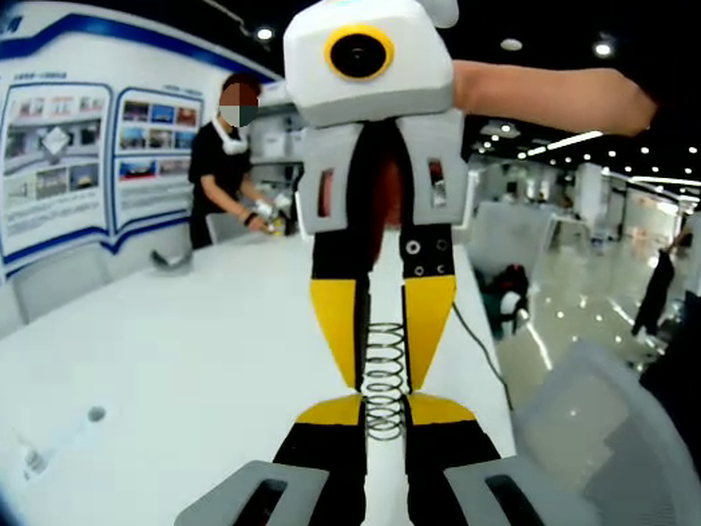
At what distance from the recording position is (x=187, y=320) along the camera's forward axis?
0.589m

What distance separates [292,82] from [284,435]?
0.378m

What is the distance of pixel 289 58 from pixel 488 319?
1096 millimetres

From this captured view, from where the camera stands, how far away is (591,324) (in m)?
2.074

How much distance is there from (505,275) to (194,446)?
1.197m

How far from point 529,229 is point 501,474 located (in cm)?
131.0

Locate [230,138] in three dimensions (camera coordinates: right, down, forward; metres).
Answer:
(-0.603, -0.607, 1.223)

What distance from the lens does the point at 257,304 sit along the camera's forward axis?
698 mm

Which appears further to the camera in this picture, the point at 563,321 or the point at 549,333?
the point at 563,321

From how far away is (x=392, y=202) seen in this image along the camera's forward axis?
5.65 inches

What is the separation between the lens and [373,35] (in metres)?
0.079

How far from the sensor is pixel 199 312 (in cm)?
63.0

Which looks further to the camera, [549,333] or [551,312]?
[551,312]

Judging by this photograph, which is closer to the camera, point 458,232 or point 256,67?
point 458,232

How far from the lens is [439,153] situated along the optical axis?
0.116 metres

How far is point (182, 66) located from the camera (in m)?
1.716

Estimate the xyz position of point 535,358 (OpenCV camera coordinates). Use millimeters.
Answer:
(1359, 717, 1699)

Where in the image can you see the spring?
(383,374)
